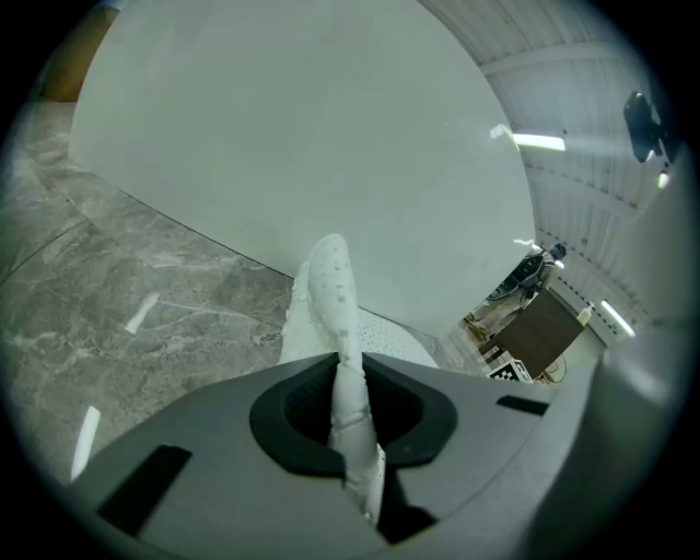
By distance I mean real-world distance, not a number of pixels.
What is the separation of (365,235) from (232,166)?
235 millimetres

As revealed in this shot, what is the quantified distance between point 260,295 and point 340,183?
0.204 meters

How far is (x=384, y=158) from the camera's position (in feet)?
0.692

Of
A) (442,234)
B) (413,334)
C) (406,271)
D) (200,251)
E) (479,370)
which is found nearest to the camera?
(200,251)

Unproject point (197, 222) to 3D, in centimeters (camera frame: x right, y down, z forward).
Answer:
(-24.7, -8.6, 21.0)

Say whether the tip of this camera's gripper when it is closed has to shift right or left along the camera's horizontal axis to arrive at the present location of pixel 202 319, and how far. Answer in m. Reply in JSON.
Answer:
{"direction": "left", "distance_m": 0.170}

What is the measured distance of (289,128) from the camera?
0.167 meters

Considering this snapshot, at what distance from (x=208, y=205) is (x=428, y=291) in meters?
0.498

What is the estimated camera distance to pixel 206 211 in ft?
0.671

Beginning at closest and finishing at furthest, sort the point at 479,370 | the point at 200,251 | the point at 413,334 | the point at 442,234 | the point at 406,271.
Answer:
the point at 200,251, the point at 442,234, the point at 406,271, the point at 413,334, the point at 479,370

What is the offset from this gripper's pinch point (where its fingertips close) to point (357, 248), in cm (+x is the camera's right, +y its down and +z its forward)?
(0.9, -10.1, 18.7)

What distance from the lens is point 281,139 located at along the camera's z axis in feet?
0.572

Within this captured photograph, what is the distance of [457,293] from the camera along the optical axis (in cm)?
44.8

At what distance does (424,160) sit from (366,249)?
0.182 metres

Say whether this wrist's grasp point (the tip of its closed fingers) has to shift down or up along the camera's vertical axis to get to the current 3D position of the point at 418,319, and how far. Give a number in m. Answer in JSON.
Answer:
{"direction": "down", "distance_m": 0.087}

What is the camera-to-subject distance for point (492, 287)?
0.497 meters

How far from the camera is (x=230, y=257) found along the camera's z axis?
0.781 ft

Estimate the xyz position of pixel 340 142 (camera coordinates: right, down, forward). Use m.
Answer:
(-0.009, -0.181, 0.190)

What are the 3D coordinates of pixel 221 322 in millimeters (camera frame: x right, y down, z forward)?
(-147, 55, 162)

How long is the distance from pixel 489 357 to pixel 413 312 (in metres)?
1.550

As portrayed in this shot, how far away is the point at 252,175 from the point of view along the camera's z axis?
0.635 ft

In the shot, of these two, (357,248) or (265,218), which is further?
(357,248)

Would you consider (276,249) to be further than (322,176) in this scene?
Yes

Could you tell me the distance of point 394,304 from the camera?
16.24 inches

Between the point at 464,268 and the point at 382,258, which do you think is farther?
the point at 464,268

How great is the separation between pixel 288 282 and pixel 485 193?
1.431 ft

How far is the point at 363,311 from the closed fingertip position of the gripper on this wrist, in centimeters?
28.6
